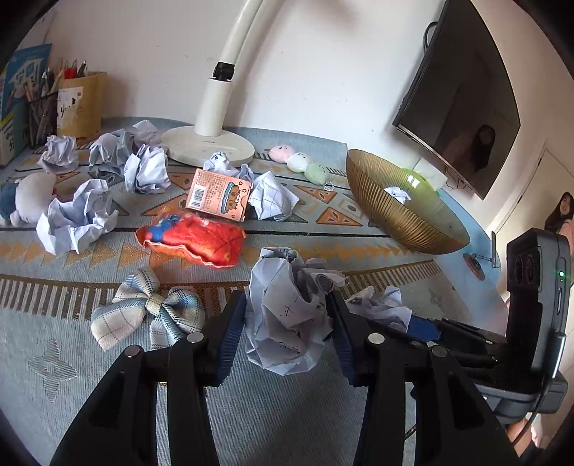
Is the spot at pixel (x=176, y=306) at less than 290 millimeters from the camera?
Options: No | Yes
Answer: Yes
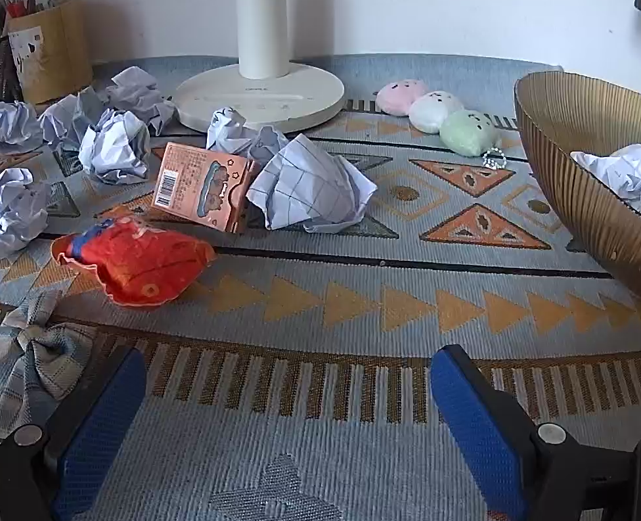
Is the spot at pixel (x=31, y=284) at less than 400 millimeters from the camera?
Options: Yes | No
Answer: Yes
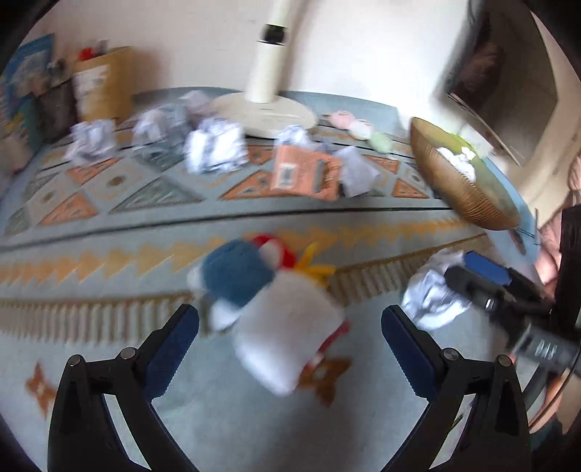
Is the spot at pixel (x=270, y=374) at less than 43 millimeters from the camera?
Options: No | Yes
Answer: No
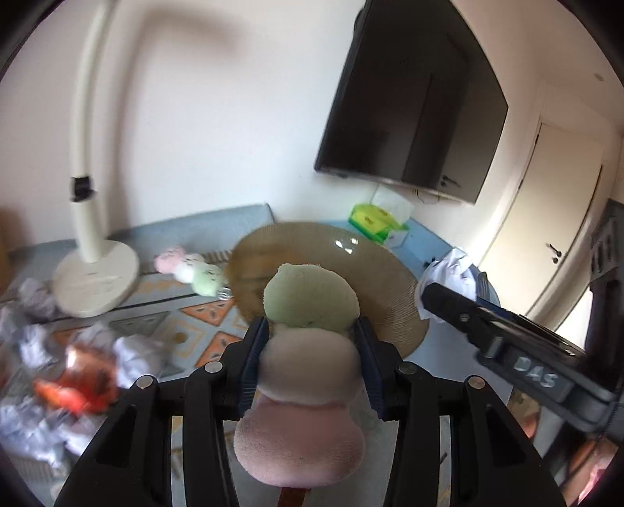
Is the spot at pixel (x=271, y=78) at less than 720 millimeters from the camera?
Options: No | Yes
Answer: Yes
